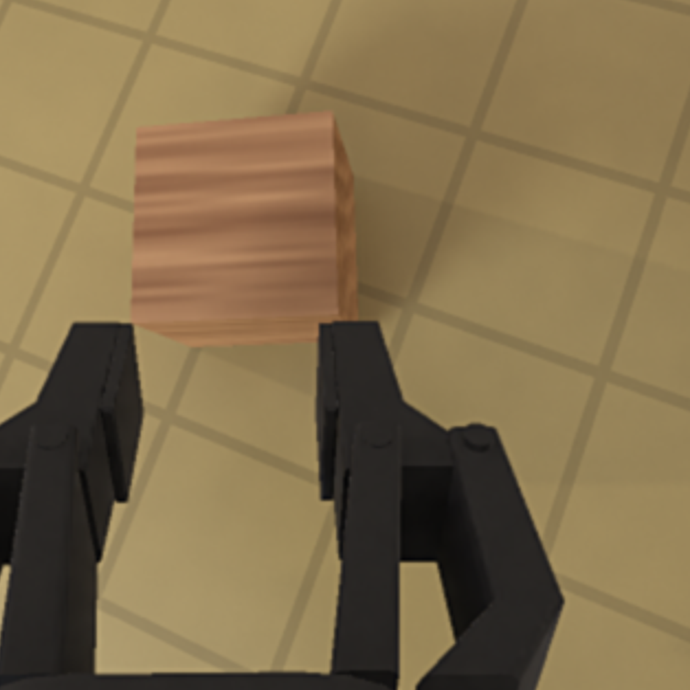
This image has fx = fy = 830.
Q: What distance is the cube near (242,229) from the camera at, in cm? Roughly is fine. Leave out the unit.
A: 18
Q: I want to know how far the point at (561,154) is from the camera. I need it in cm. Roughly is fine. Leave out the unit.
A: 22
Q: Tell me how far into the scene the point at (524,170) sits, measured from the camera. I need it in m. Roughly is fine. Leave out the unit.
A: 0.22
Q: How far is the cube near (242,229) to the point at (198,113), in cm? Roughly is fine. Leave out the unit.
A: 7
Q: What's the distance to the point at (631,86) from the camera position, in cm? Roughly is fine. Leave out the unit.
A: 22
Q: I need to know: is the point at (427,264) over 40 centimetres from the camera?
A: No.
